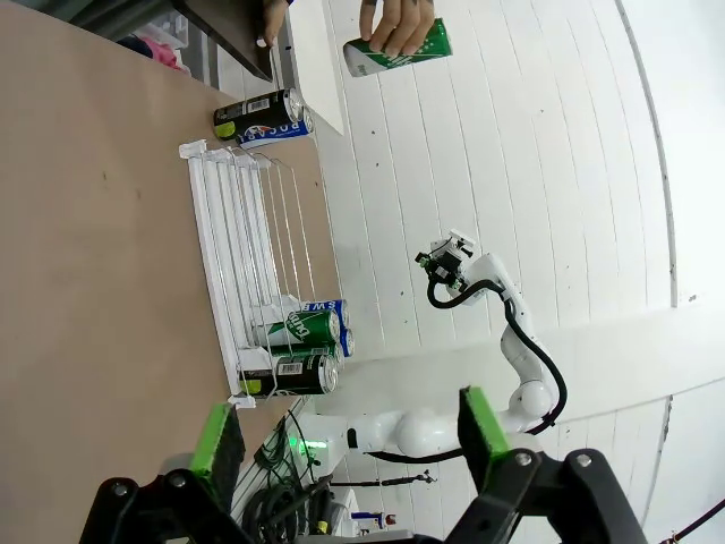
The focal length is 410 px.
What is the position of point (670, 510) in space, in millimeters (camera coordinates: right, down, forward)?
(2193, 1656, 1952)

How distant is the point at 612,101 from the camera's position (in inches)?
70.06

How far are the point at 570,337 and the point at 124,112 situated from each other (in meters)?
2.120

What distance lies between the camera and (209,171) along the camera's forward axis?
56.5cm

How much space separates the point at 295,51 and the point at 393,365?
160.5 cm

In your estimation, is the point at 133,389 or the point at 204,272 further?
the point at 204,272

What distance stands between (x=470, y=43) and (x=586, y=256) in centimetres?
126.7

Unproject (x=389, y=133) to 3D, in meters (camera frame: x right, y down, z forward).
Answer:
(0.146, -0.733, 2.014)

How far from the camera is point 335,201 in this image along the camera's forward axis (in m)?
2.102

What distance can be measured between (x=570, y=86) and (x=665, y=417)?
6.589ft

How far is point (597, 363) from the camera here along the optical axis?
1.920 meters

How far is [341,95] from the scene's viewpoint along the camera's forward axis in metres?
2.023

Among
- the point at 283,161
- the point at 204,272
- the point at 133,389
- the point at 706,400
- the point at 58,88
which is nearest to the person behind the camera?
the point at 58,88

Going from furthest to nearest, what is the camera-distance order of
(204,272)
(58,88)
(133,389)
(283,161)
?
(283,161) → (204,272) → (133,389) → (58,88)

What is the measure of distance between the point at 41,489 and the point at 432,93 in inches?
84.41

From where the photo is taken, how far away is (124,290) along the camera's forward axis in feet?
1.247

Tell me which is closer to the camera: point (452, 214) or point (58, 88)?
point (58, 88)

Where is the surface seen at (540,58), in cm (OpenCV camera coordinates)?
(95.3, -115.3, 181.5)

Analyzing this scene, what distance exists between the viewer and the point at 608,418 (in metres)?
1.970

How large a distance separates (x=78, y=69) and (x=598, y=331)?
2.273 metres

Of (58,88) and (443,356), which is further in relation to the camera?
(443,356)

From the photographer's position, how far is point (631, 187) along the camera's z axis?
1822mm

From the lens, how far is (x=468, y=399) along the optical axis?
5.29 inches
